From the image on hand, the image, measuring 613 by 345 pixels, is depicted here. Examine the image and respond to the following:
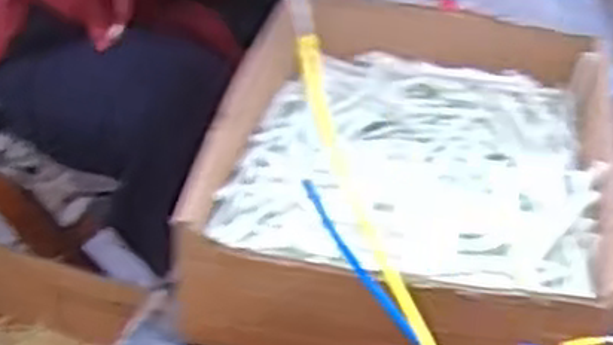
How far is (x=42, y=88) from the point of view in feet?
3.297

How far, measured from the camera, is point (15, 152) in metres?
1.082

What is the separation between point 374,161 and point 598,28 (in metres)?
0.216

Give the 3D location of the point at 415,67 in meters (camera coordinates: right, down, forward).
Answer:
(0.083, -0.079, 0.805)

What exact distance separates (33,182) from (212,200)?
1.808 ft

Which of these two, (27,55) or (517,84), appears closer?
(517,84)

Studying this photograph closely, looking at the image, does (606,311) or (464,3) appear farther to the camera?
(464,3)

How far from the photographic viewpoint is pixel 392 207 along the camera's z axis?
0.611m

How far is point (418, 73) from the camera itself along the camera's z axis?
0.799m

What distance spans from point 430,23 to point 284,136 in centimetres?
56.5

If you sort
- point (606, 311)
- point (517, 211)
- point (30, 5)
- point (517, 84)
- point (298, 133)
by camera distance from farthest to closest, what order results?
point (30, 5) → point (517, 84) → point (298, 133) → point (517, 211) → point (606, 311)

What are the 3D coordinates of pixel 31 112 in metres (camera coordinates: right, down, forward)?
(-0.268, -0.059, 1.031)

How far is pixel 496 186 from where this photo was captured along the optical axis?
668mm

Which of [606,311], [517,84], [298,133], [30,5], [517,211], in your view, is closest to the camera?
[606,311]

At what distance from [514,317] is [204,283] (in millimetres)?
169

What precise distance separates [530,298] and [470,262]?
4.1cm

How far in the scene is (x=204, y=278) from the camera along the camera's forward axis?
0.585 meters

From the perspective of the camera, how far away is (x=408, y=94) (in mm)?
791

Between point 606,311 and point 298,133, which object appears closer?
point 606,311

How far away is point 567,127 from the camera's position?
2.493ft

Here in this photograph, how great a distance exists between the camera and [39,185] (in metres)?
1.107

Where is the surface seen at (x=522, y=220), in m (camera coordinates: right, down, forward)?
(0.127, 0.028, 0.619)

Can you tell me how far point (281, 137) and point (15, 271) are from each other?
0.494 m
